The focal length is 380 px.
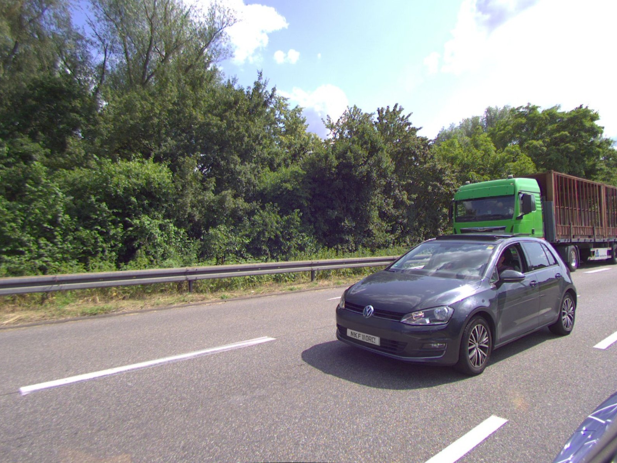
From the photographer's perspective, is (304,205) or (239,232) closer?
(239,232)

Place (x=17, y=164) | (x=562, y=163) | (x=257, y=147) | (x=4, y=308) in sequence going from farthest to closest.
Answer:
(x=562, y=163) → (x=257, y=147) → (x=17, y=164) → (x=4, y=308)

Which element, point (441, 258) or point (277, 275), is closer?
point (441, 258)

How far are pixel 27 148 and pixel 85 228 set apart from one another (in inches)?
339

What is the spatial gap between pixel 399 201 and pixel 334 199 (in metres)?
5.85

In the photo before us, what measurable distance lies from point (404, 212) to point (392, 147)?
361 cm

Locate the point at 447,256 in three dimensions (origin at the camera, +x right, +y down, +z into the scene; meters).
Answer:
(2.31, 0.40, 6.46)

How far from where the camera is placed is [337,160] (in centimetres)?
1706

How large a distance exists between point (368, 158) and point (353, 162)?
1.92 m

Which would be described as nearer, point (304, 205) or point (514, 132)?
point (304, 205)

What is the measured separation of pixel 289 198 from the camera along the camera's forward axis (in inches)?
638

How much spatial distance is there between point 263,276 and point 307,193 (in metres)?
5.61

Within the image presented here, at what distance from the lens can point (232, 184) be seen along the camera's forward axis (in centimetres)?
1676

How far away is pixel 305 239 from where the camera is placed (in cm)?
1530

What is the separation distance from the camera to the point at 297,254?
15.0 metres

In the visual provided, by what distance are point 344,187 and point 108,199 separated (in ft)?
36.2

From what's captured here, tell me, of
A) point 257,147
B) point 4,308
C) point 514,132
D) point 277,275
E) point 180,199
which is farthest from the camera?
point 514,132

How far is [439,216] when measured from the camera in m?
22.6

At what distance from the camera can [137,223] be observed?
12.0m

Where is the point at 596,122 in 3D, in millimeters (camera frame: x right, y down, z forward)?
(26766, -9765, 36620)

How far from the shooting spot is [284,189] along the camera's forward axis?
16.3m

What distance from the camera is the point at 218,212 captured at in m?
14.2

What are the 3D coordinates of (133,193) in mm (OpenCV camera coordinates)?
(-5763, -1194, 12380)
